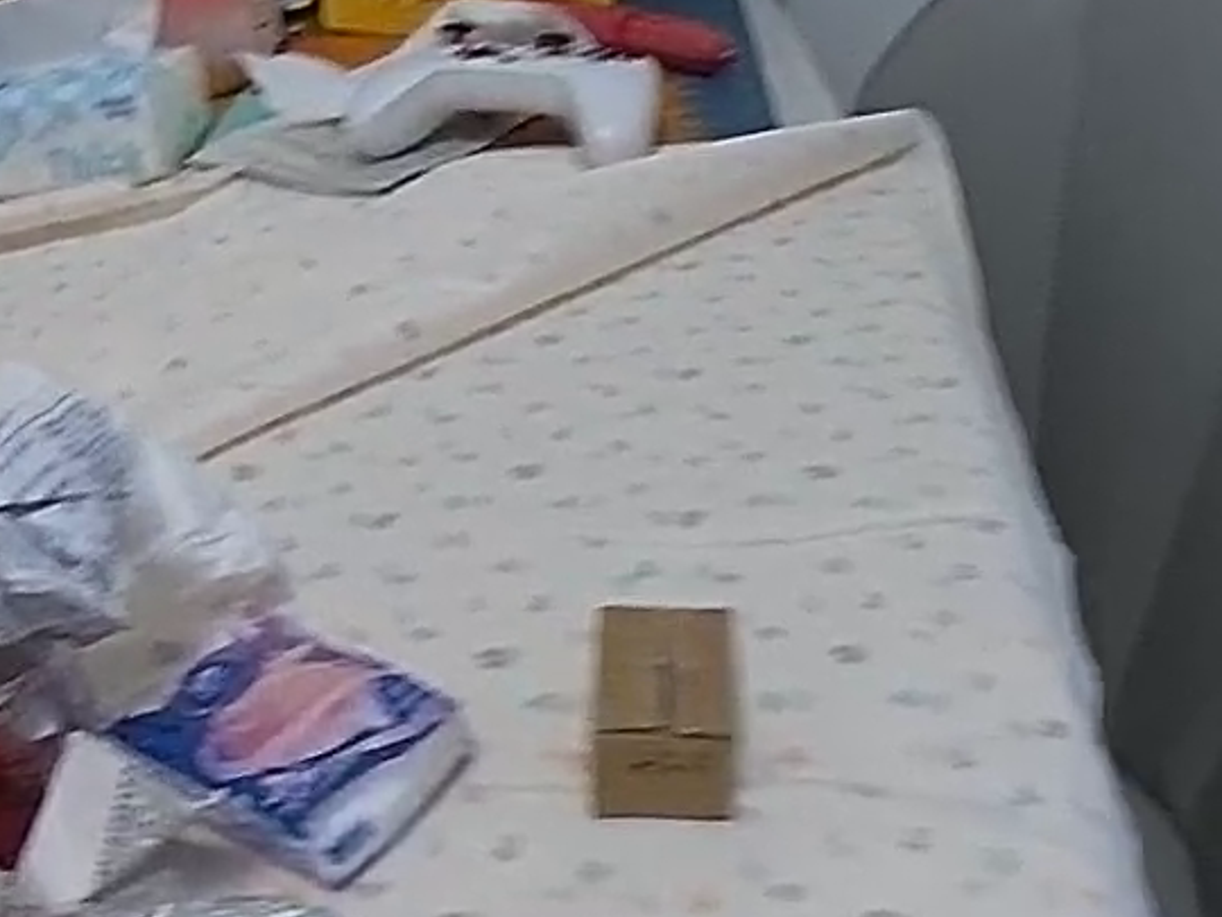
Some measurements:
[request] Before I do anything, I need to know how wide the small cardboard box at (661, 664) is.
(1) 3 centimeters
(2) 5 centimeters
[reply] (1)
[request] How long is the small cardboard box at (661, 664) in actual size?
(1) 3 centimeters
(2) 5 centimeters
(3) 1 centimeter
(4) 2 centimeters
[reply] (2)
